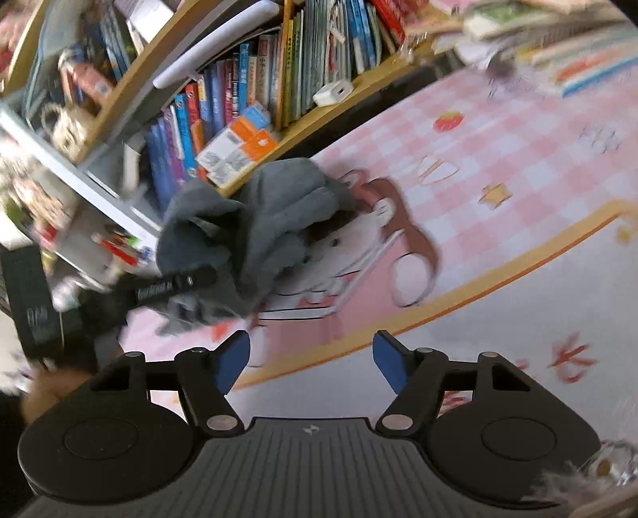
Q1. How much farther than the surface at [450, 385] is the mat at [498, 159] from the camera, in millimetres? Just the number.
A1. 136

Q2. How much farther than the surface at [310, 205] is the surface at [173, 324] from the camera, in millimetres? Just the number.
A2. 150

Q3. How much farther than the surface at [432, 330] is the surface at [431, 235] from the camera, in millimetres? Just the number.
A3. 42

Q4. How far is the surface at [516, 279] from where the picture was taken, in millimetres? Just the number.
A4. 155

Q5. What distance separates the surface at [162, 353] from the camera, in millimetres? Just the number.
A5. 423

